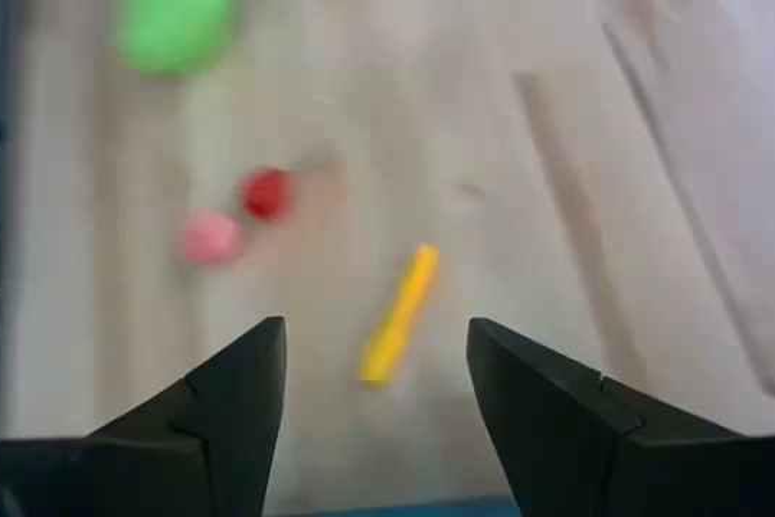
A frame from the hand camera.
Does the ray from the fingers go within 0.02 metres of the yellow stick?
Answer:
no
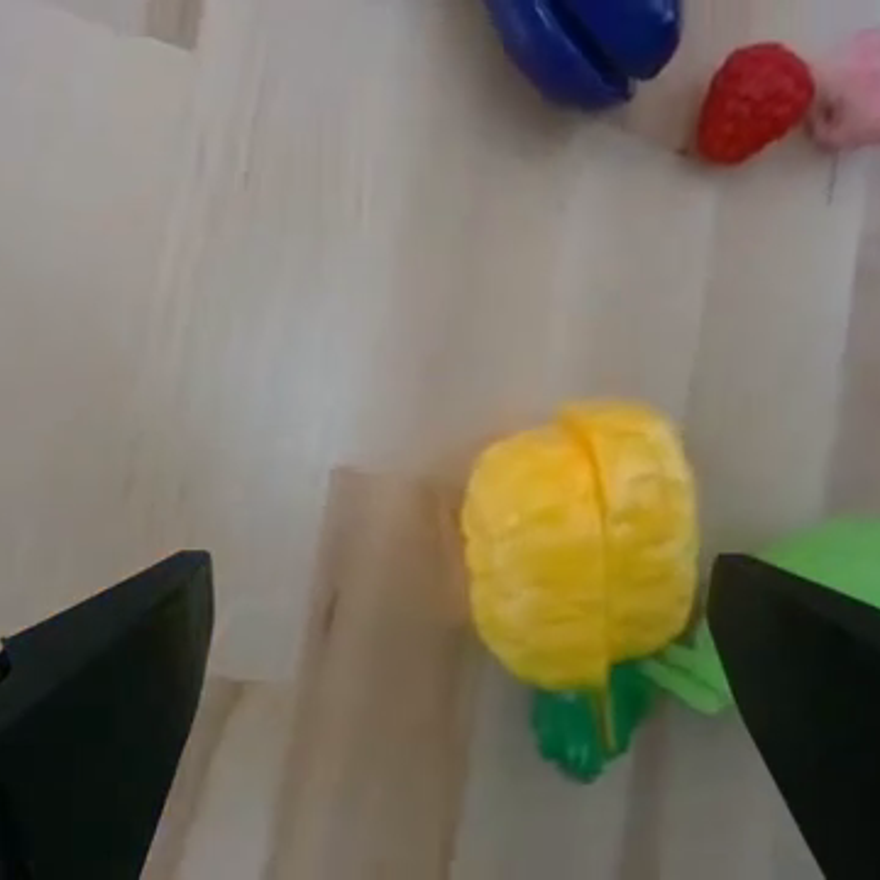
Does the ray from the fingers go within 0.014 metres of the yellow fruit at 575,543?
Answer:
no
